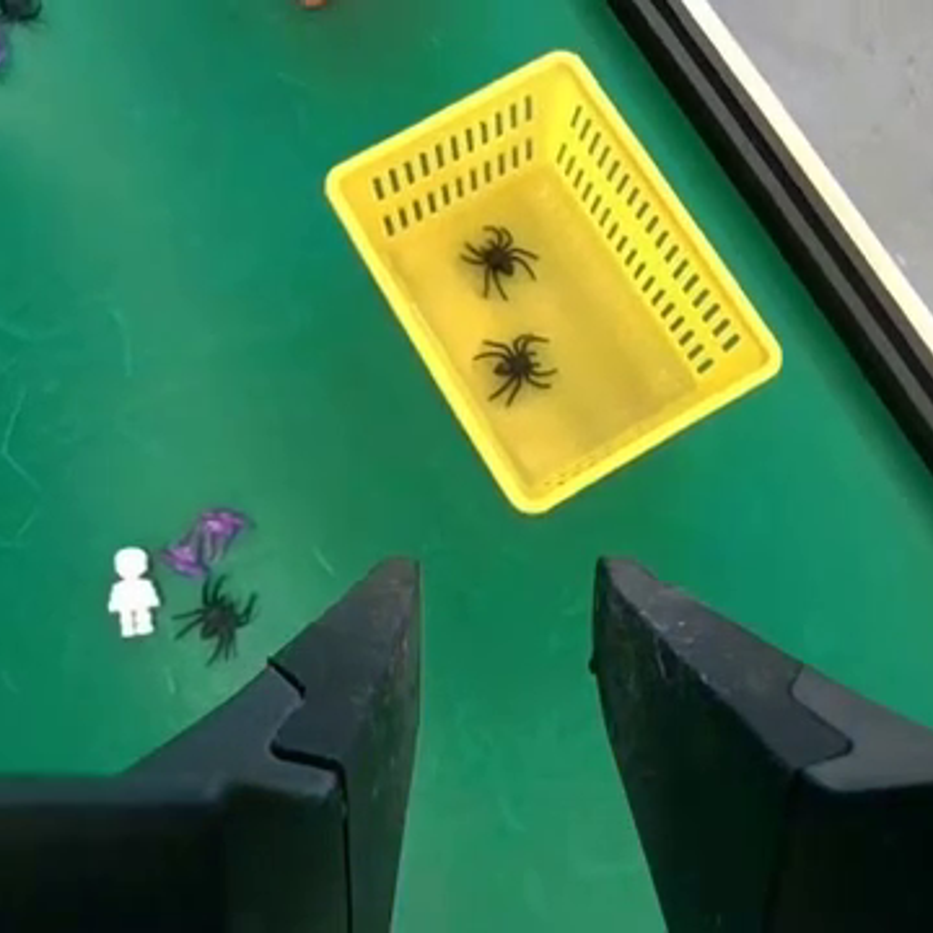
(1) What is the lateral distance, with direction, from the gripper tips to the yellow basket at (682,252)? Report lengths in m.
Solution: Roughly 0.079m right for the yellow basket at (682,252).
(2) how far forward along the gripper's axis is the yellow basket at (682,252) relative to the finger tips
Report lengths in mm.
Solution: The yellow basket at (682,252): 234mm.
